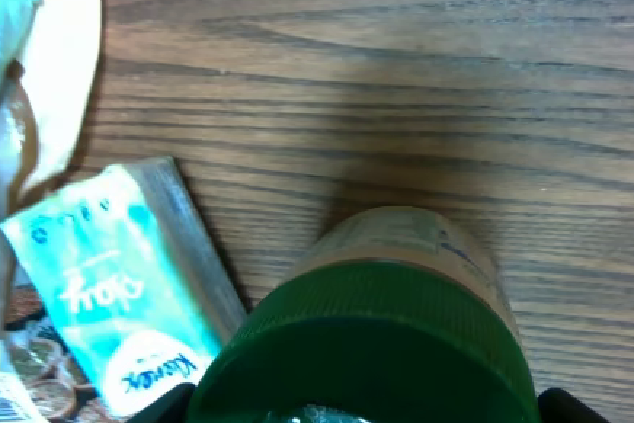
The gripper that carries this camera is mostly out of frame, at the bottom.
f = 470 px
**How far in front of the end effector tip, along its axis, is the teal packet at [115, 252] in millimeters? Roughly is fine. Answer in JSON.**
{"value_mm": 54}

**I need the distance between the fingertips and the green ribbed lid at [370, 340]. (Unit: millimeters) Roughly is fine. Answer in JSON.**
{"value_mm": 29}

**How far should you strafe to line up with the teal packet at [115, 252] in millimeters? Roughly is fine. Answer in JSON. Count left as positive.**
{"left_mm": 81}

